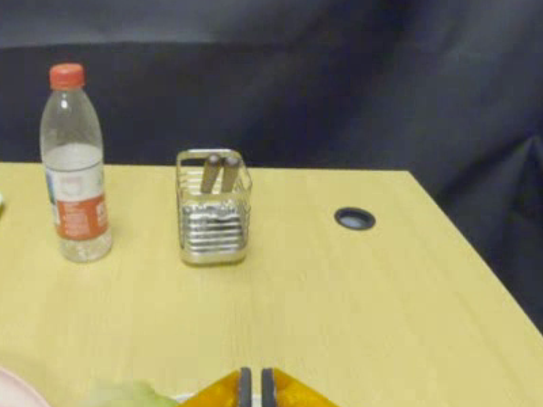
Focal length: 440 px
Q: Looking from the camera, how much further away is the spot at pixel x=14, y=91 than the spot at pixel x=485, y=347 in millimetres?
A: 296
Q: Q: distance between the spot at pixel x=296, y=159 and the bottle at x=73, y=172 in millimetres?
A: 526
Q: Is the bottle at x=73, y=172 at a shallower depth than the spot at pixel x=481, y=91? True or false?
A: true
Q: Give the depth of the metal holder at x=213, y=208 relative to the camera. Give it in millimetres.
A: 451
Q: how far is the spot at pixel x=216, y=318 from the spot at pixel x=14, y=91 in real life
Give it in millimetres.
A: 612
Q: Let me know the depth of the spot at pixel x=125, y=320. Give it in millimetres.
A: 383
